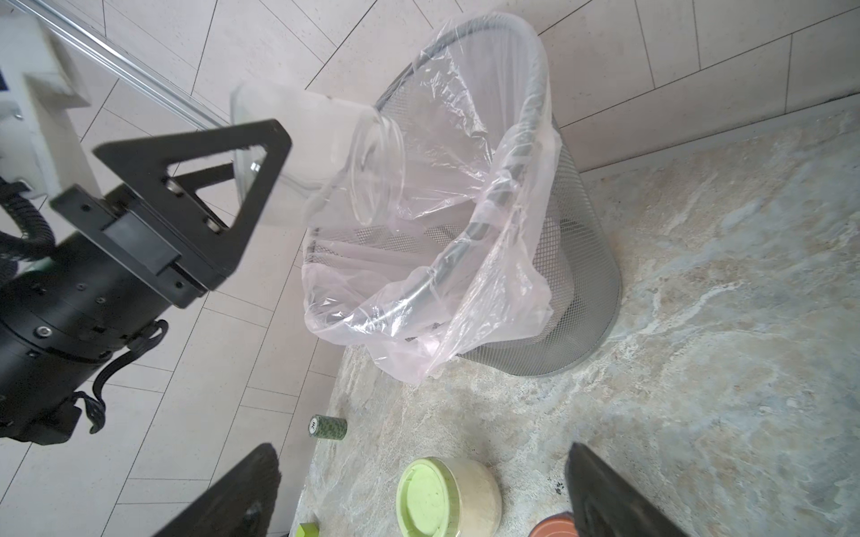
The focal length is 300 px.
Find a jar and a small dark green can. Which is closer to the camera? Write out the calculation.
Jar: at (449, 496), depth ≈ 30.3 cm
Small dark green can: at (327, 428), depth ≈ 60.1 cm
Depths: 30.3 < 60.1
Answer: jar
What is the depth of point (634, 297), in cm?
34.7
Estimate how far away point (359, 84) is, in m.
0.45
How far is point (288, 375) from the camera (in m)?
0.72
